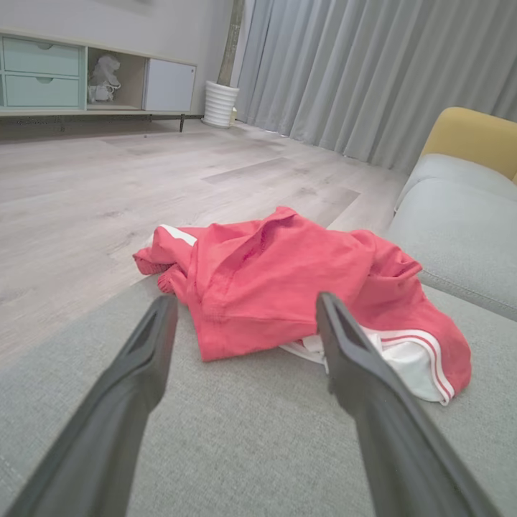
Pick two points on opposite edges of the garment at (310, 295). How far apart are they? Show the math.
Actual size: about 32.7 cm
Opposite edges: (136, 264), (451, 321)
Size in the image = sqrt((451 - 136)^2 + (321 - 264)^2) = 320 px
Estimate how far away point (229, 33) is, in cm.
312.1
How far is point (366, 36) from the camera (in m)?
3.18
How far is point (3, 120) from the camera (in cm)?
195.1
